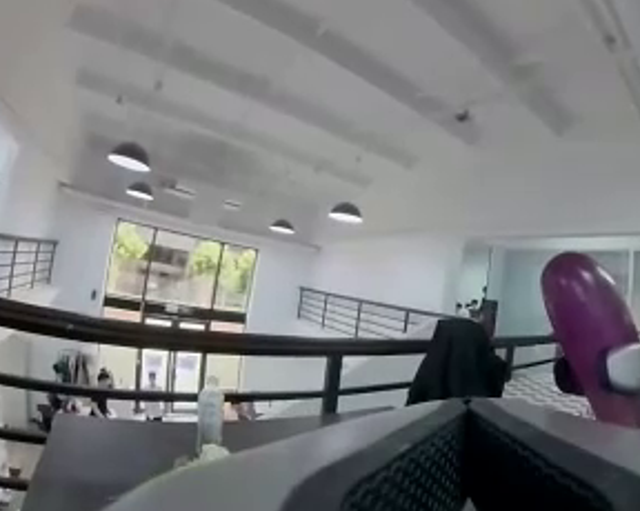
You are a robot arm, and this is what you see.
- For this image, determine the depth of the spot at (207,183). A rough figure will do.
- 23 feet
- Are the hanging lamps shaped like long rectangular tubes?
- No, the hanging lamps are dome-shaped.
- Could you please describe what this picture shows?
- The picture shows a bright, high-ceilinged interior viewed from an upper level with railings, with hanging lamps, tall windows, a bottle on a table and a glossy rounded object near dark gripper parts.
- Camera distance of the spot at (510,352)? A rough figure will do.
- 7 feet
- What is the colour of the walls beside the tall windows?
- White
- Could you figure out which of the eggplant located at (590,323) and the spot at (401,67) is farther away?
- the spot at (401,67)
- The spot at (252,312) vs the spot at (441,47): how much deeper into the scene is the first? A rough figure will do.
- 15 feet
